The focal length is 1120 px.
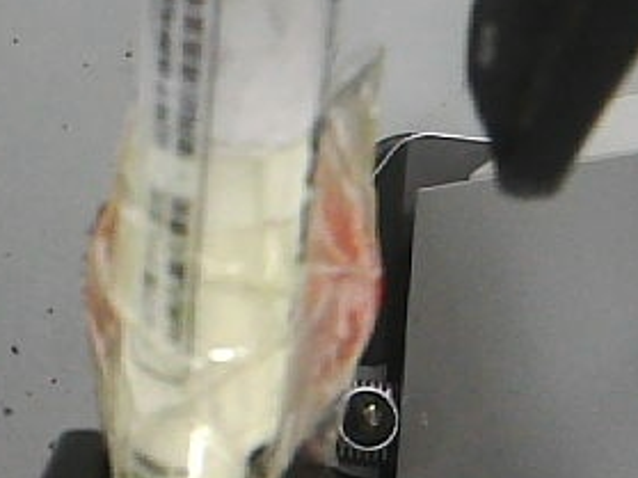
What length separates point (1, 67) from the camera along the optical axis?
105.7cm

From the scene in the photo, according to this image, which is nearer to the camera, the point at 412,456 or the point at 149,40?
the point at 149,40

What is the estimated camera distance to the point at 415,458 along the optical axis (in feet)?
2.784

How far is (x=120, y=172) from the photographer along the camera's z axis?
0.091m

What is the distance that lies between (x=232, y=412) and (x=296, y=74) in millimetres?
30

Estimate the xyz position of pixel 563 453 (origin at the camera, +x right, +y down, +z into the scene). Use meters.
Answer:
(0.138, 0.123, 0.673)

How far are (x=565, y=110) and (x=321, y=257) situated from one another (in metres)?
0.025

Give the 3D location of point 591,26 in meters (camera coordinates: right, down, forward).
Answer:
(0.018, -0.014, 0.077)

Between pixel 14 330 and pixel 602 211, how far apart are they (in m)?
0.562

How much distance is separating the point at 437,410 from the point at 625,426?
214 mm

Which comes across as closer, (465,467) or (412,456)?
(465,467)

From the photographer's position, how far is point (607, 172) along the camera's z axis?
676mm

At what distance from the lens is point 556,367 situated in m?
0.693

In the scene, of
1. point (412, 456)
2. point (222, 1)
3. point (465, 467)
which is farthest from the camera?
point (412, 456)

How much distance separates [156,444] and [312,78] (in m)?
0.035

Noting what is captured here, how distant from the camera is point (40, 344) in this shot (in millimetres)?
1012

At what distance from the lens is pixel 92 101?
1.064 m

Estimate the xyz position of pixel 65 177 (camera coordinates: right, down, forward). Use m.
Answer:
(-0.239, -0.058, 1.046)

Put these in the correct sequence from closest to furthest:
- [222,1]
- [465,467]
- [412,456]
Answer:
[222,1] < [465,467] < [412,456]

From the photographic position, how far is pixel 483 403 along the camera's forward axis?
76.6 centimetres

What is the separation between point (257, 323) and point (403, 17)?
3.515 ft

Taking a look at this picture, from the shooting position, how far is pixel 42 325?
1015 millimetres
